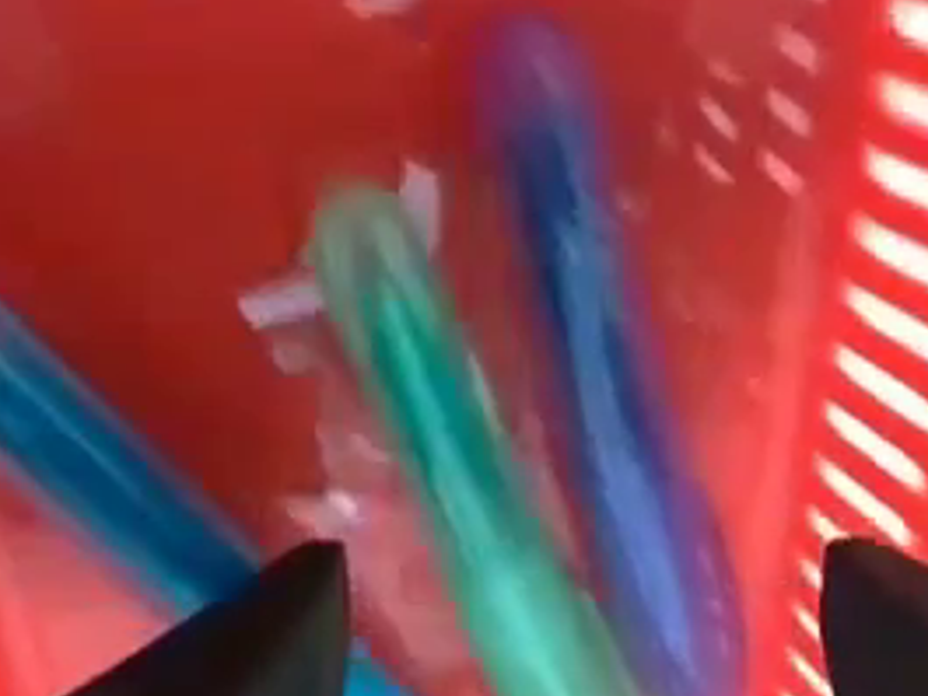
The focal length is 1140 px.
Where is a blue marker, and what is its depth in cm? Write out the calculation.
Location: (649, 526)
Opposite edges: (550, 400), (654, 370)
Apparent span = √((654 − 550)² + (400 − 370)²) = 108 px
Real span ≈ 1.1 cm
Depth = focal length × real span ÷ apparent span = 1140 × 1.1 ÷ 108 = 11.6 cm
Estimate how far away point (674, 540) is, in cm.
12.3
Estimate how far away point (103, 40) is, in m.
0.087
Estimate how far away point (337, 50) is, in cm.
9.3
